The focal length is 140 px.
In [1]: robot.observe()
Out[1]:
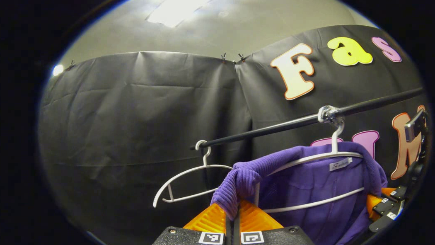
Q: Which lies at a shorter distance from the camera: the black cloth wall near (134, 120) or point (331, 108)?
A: Point (331, 108).
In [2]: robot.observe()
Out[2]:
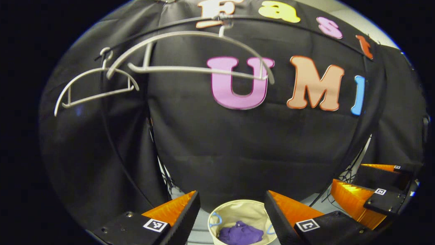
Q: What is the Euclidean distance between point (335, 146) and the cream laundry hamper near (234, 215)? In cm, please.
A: Roughly 78 cm.
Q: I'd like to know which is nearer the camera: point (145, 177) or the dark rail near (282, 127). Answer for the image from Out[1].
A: The dark rail near (282, 127).
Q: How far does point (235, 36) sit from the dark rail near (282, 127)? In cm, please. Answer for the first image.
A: Roughly 118 cm.
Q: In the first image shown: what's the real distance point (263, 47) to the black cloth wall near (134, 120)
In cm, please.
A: Roughly 91 cm.
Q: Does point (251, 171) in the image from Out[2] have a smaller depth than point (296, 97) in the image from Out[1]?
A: No.
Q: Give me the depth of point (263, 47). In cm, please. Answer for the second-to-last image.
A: Roughly 74 cm.
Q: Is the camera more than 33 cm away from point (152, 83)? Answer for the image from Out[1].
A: Yes.
